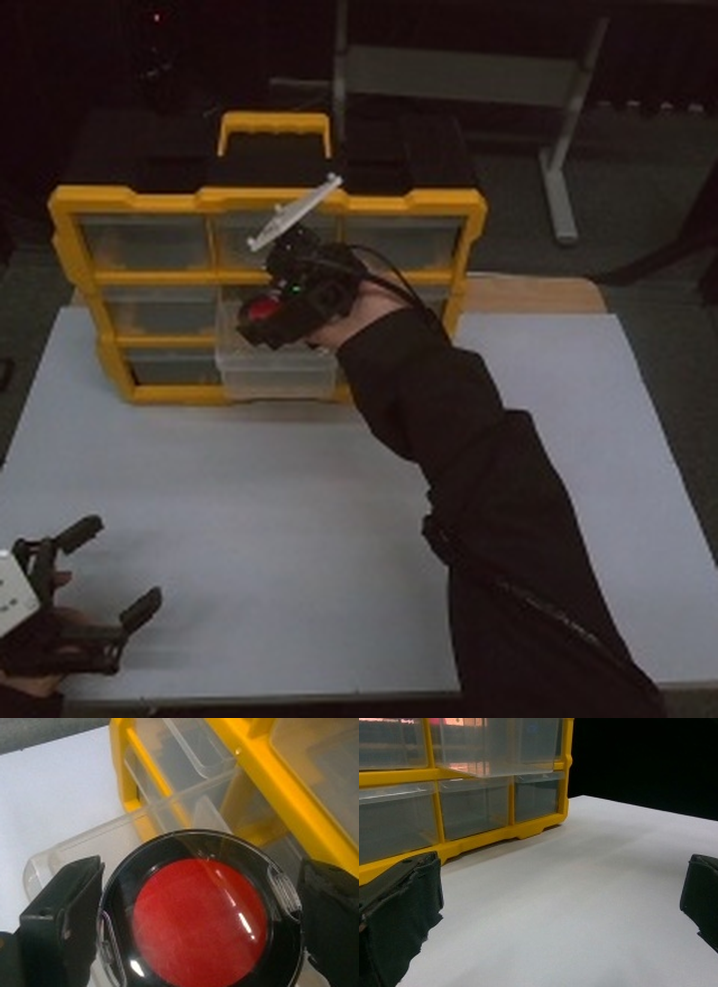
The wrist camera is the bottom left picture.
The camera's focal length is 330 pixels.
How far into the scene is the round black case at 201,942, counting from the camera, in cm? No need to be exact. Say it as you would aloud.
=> Eight centimetres.
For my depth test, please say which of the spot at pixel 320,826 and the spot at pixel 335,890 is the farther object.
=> The spot at pixel 320,826.
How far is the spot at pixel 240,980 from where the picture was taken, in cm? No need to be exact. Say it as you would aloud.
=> Eight centimetres.
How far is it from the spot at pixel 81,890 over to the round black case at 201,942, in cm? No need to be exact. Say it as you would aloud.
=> Three centimetres.
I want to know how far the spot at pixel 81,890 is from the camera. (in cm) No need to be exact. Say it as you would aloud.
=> Eight centimetres.
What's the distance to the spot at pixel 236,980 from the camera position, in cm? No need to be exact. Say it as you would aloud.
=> Eight centimetres.
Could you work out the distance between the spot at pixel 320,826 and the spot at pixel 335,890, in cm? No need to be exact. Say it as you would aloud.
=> Five centimetres.
